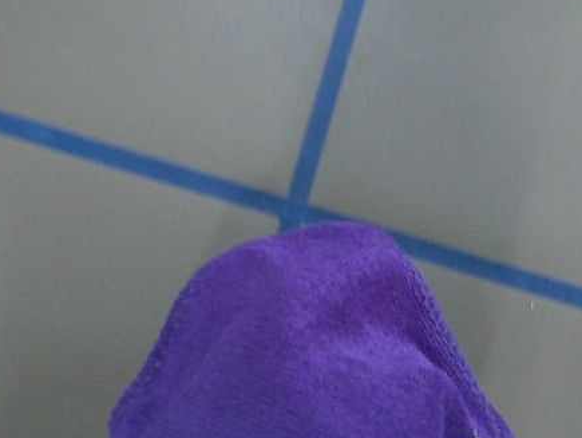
Give the depth of the spot at (479, 34) relative to the camera. Spell it out.
twelve inches
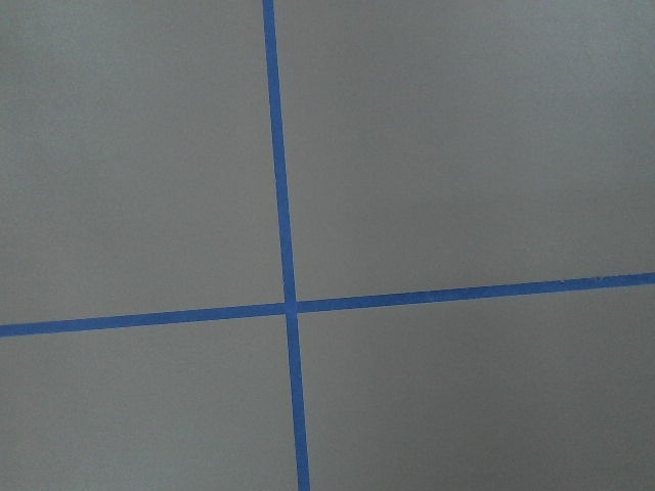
Give the depth of the spot at (331, 273) relative to the camera. Spell it out.
sixteen inches
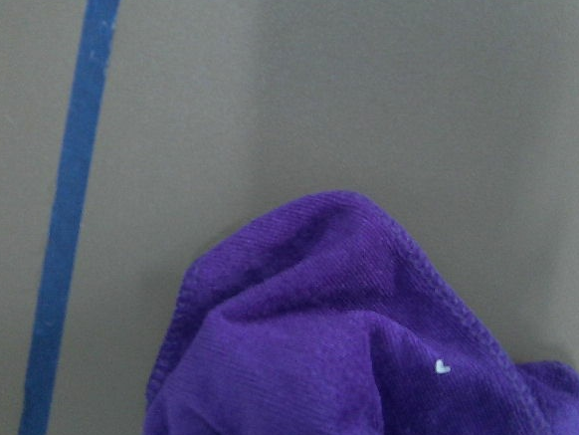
Give the depth of the spot at (331, 255) relative to the camera. Spell it out.
six inches
